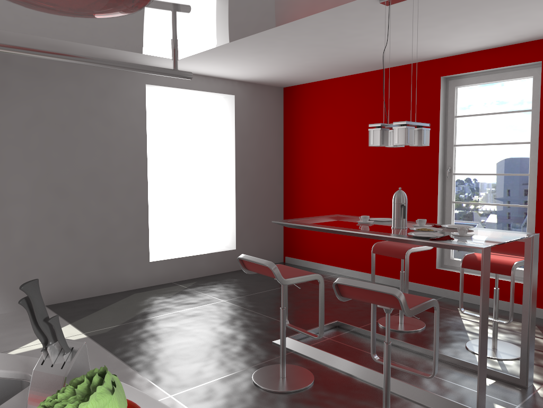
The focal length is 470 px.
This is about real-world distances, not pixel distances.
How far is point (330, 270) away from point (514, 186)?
260 cm

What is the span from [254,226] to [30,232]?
2.95 m

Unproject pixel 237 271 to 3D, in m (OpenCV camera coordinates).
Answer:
(-0.47, 0.93, 6.48)

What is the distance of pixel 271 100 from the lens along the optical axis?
6.80m

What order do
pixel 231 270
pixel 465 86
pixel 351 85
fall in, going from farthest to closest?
pixel 231 270, pixel 351 85, pixel 465 86

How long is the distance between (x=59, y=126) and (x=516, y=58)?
15.1 ft

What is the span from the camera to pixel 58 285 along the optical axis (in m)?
4.98

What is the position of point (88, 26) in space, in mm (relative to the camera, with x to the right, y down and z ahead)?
(-255, -248, 657)

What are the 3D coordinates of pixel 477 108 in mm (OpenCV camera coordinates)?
(2162, -999, 4935)

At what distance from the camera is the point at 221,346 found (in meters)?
3.77

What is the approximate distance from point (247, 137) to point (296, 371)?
392 centimetres

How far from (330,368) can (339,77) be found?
13.1 ft

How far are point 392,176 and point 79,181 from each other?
356 cm

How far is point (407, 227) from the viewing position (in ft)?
10.8

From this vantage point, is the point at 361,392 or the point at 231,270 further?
the point at 231,270

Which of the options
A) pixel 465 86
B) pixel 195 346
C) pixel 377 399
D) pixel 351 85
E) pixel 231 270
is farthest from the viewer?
pixel 231 270

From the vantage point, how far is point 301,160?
6.74 meters

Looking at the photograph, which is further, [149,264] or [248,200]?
[248,200]

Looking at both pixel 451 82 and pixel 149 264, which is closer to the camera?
pixel 451 82

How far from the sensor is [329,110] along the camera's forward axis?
6.30 meters

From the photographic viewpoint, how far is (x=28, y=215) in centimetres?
474

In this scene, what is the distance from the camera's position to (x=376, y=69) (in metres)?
5.66

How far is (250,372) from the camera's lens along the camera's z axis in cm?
329
